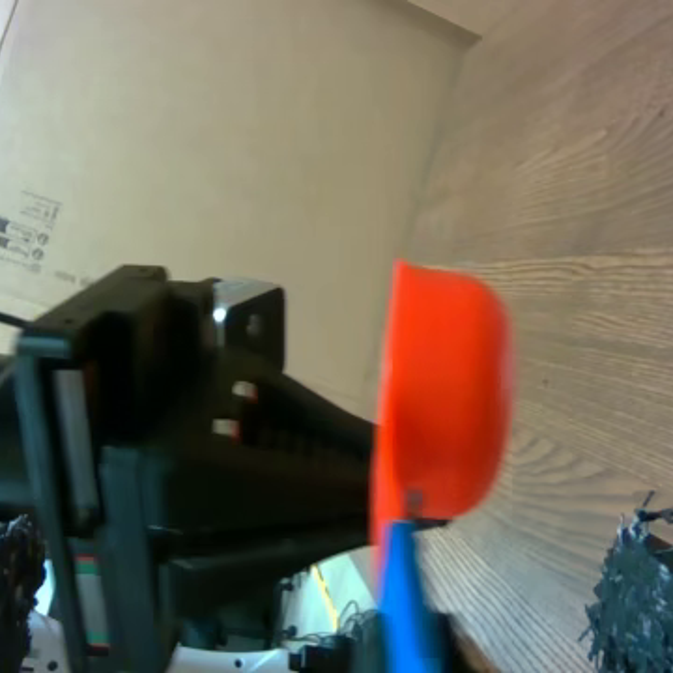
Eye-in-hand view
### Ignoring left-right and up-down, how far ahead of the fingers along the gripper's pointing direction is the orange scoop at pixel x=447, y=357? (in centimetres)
Roughly 4.3 cm ahead of the tips.

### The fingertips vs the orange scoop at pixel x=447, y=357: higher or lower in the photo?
The fingertips are lower in the photo.

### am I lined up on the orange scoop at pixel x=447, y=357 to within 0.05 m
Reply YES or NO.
YES

